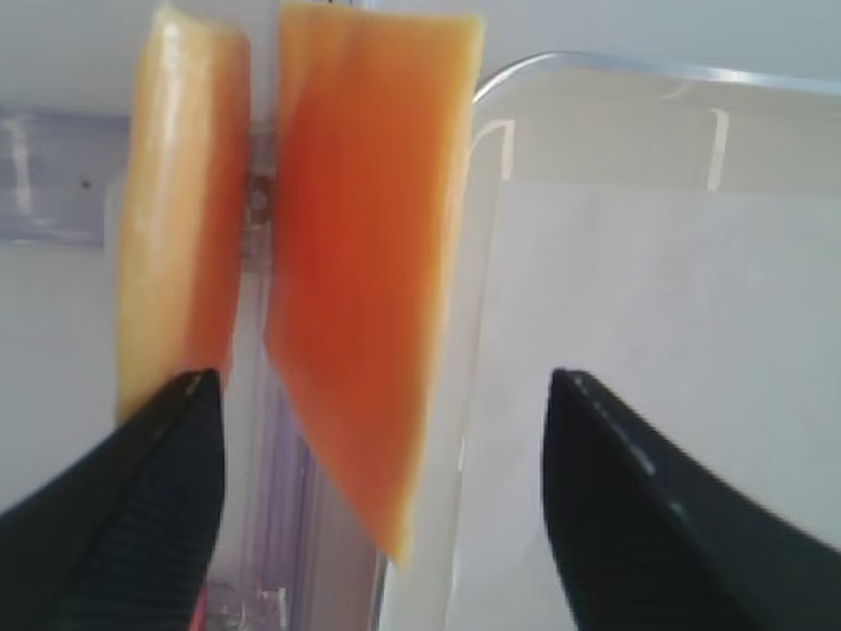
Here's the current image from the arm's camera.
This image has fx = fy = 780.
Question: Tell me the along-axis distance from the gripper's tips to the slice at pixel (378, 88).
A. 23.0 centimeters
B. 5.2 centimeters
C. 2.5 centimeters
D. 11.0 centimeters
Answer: C. 2.5 centimeters

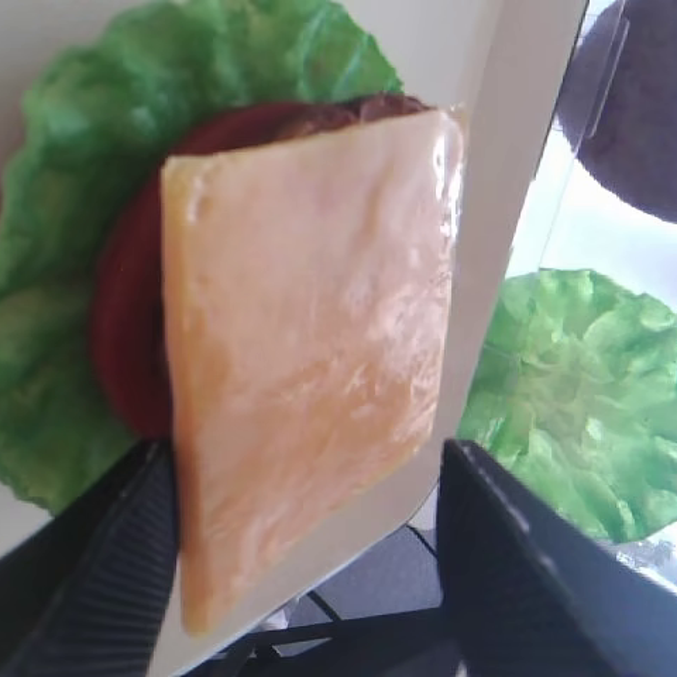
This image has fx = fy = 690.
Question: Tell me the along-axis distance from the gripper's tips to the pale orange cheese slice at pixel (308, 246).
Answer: 1.1 centimeters

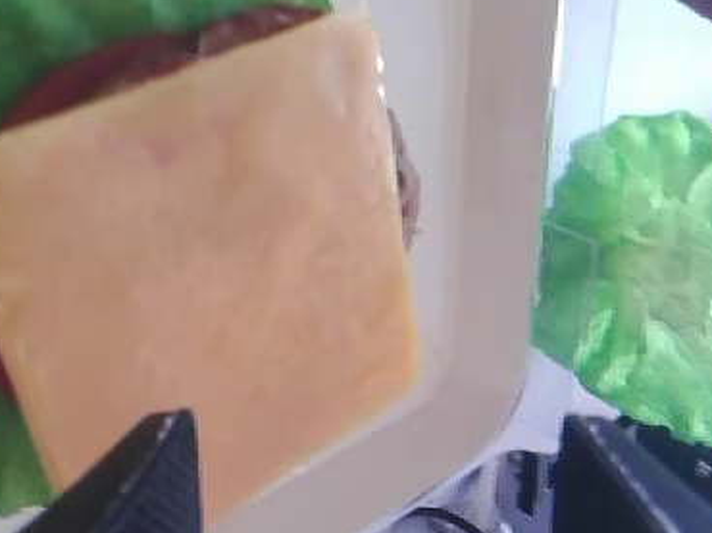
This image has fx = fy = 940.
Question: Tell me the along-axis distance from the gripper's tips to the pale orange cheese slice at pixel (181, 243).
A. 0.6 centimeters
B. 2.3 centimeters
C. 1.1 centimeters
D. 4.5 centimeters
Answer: D. 4.5 centimeters

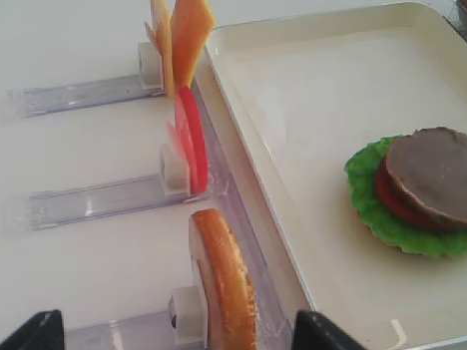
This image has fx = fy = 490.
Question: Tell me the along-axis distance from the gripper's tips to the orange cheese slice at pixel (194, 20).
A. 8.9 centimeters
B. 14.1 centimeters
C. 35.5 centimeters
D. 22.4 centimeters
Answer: C. 35.5 centimeters

